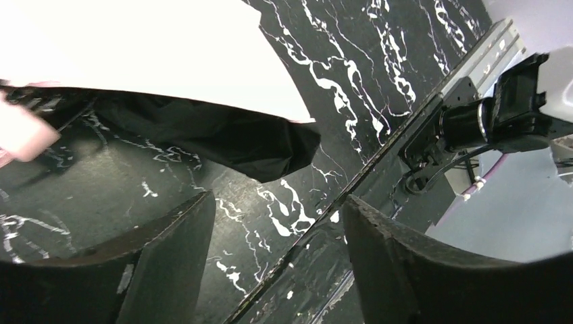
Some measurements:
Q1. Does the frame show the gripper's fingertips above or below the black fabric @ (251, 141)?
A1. Below.

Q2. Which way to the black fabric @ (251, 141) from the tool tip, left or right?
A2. Left.

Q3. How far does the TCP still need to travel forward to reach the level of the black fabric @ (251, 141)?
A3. 4.9 centimetres.

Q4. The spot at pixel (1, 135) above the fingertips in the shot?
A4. Yes.

